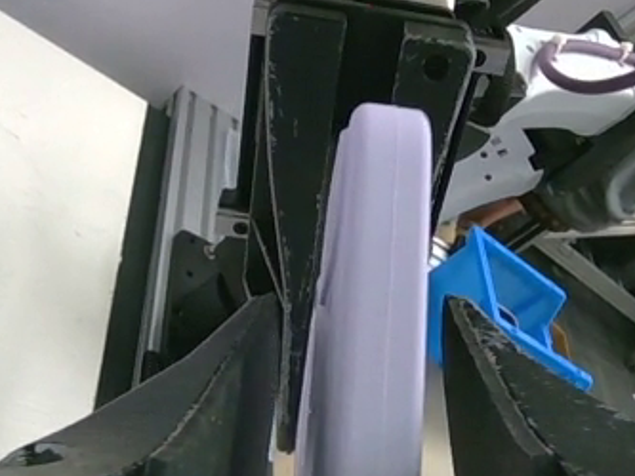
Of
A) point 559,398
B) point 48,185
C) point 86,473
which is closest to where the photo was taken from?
point 86,473

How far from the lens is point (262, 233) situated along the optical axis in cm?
25.2

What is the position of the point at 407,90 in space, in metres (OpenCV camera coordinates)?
(0.026, -0.043, 0.216)

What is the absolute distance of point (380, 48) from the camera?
222 mm

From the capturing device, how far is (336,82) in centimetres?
21.7

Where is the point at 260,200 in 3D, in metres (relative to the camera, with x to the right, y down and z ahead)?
(-0.019, -0.012, 0.251)

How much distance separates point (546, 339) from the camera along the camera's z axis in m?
1.065

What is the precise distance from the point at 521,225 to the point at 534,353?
1.602 m

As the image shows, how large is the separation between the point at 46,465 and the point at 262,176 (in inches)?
7.19

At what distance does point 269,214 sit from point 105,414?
162mm

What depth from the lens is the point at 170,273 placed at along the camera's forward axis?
673 mm

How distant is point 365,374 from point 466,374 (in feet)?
0.059

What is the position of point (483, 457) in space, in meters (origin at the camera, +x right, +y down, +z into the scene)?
(0.021, 0.027, 0.092)

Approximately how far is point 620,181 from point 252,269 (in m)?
1.854

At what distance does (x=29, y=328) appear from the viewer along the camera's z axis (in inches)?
21.81

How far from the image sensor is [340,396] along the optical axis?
97mm

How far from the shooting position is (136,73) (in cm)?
83.1

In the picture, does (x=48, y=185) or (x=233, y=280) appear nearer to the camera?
(x=233, y=280)

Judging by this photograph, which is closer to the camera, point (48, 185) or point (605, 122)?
point (605, 122)

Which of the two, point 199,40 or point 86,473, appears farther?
point 199,40

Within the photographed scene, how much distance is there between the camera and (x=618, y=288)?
383.6cm

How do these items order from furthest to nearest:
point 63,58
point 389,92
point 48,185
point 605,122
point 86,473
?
point 63,58, point 48,185, point 605,122, point 389,92, point 86,473

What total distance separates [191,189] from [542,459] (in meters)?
0.714
